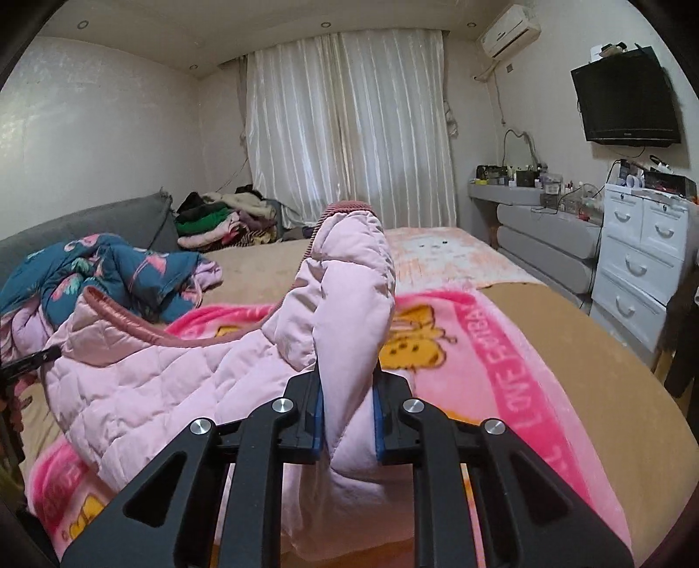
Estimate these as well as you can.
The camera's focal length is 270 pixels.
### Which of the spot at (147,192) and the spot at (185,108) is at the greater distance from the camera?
The spot at (185,108).

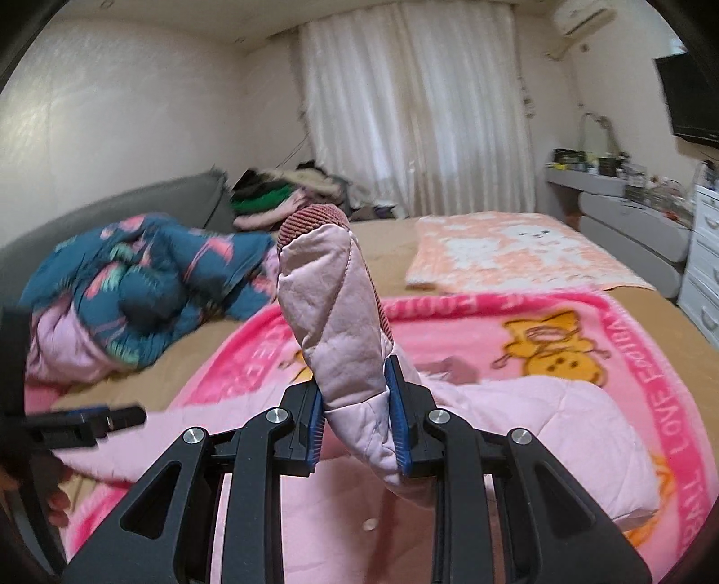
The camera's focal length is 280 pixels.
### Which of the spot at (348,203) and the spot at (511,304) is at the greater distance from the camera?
The spot at (348,203).

